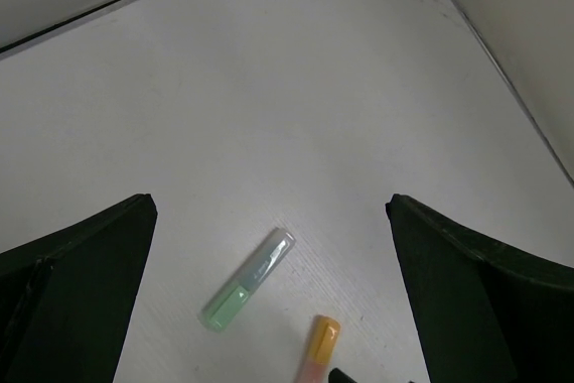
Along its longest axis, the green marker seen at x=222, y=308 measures 120 millimetres.
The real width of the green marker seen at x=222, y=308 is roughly 25 millimetres.
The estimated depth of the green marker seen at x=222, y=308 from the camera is 371 millimetres.
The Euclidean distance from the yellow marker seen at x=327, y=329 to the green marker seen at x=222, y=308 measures 112 millimetres.
